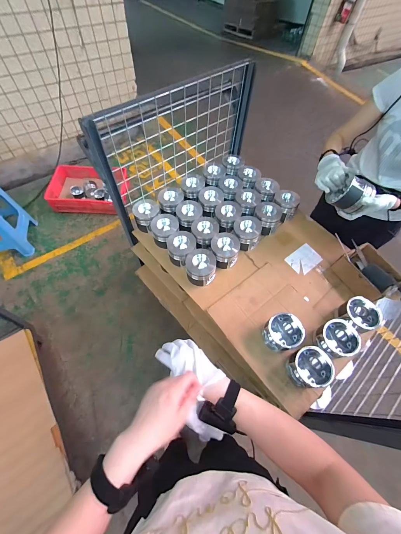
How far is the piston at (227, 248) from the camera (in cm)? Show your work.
Endpoints: (225, 232), (225, 268)
Actual span ≈ 14.7 cm
Span in the image = 268 - 232 = 36 px
Focal length ≈ 230 px
Distance from the camera = focal length · actual span / span in the image = 230 · 14.7 / 36 = 93.9 cm
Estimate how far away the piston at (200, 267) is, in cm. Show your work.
Endpoints: (200, 248), (200, 286)
Actual span ≈ 14.8 cm
Span in the image = 286 - 248 = 38 px
Distance from the camera = focal length · actual span / span in the image = 230 · 14.8 / 38 = 89.6 cm
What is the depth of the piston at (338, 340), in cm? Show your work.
Endpoints: (314, 338), (361, 338)
Actual span ≈ 15.5 cm
Span in the image = 361 - 314 = 47 px
Distance from the camera = focal length · actual span / span in the image = 230 · 15.5 / 47 = 75.9 cm
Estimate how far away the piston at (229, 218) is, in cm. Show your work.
Endpoints: (228, 200), (228, 232)
Actual span ≈ 14.0 cm
Span in the image = 232 - 200 = 32 px
Distance from the camera = focal length · actual span / span in the image = 230 · 14.0 / 32 = 100.6 cm
